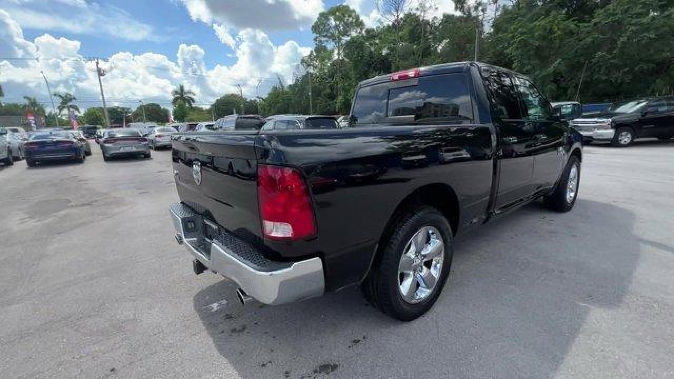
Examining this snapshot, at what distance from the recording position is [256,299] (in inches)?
82.1

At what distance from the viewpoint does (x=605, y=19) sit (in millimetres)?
19219

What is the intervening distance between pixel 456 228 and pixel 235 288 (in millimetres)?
2147

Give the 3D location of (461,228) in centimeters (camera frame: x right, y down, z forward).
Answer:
(115, 36, 321)

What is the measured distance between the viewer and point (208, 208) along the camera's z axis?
2713 mm

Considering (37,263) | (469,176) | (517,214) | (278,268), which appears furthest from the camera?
(517,214)

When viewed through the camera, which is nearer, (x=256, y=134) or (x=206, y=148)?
(x=256, y=134)

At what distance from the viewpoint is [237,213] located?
7.59ft

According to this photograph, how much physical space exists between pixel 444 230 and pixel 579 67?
25113 mm

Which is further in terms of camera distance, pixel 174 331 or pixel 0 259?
pixel 0 259

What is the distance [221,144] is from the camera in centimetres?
229

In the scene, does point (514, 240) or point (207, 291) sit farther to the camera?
point (514, 240)

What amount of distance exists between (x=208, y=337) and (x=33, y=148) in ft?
48.5

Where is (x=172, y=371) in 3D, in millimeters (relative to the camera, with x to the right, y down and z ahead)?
(-1080, 1193, 2285)

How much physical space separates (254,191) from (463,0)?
140ft

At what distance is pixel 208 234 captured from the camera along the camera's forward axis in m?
2.81

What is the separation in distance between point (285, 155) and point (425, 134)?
1171 millimetres

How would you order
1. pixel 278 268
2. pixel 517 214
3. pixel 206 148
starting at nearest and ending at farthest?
pixel 278 268 → pixel 206 148 → pixel 517 214

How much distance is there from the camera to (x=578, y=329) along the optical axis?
254cm

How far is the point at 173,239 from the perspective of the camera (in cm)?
476

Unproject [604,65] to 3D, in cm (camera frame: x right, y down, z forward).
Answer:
(1522, -708, 1984)

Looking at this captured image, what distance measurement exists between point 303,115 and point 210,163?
10.3 m

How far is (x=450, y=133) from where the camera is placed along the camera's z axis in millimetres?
2797
